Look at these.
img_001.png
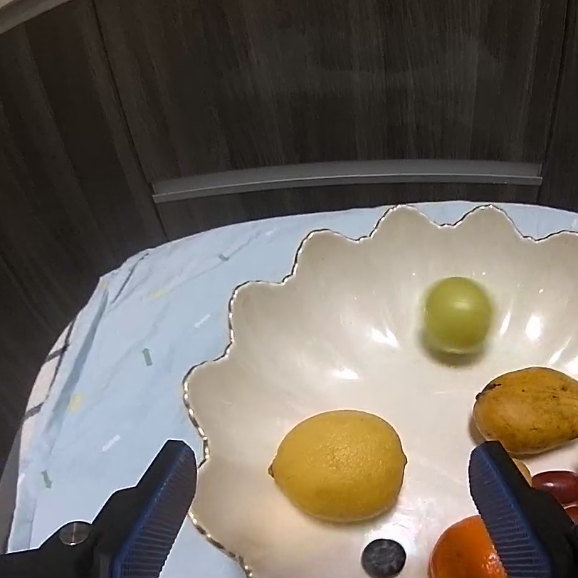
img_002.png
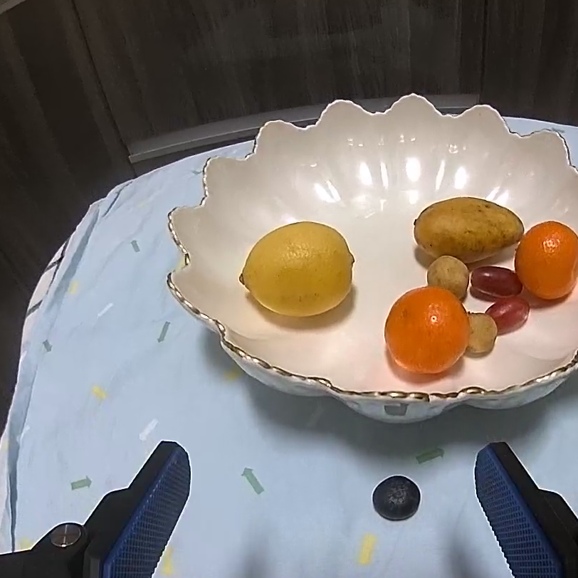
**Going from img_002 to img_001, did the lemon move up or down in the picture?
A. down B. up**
A

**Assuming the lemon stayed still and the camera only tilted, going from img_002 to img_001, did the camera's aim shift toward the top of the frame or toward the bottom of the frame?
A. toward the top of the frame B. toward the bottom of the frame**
A

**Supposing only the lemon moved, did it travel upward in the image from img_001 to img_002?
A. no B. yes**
B

